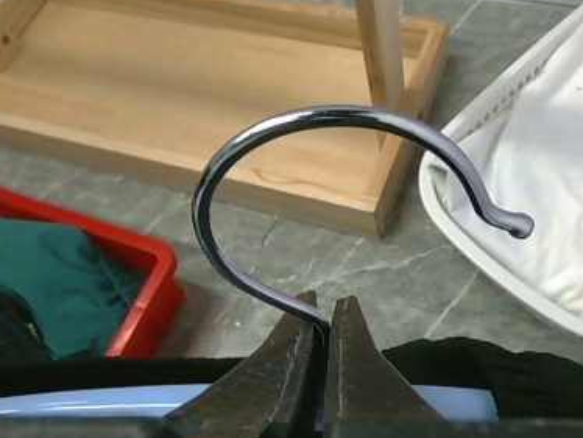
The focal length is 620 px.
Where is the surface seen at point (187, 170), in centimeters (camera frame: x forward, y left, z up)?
(61.3, 10.0, 4.7)

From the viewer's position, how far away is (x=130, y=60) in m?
0.770

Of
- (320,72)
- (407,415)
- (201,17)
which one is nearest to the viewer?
(407,415)

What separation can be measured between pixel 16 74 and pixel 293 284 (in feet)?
1.581

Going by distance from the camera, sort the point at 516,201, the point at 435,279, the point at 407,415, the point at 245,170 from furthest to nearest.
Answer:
the point at 245,170 → the point at 435,279 → the point at 516,201 → the point at 407,415

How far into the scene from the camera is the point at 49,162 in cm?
72.4

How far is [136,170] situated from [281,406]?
0.607 metres

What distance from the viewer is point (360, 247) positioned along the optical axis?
581 mm

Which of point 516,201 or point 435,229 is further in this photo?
point 435,229

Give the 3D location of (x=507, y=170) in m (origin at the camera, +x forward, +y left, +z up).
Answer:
(0.518, -0.188, 0.042)

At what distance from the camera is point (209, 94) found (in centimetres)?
71.2

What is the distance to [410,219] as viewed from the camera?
0.583 m

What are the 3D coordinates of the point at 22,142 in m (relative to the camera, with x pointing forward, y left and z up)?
(0.717, 0.300, 0.085)

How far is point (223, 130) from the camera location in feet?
2.238

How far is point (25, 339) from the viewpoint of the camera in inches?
21.46

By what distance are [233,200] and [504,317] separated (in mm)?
288

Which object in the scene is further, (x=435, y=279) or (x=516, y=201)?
(x=435, y=279)

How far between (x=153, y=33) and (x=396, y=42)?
0.377m

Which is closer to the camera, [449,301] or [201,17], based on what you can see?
[449,301]

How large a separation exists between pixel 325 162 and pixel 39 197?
1.056 feet

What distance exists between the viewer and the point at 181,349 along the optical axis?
0.573 m

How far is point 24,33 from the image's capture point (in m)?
0.839

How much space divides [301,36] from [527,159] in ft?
1.042
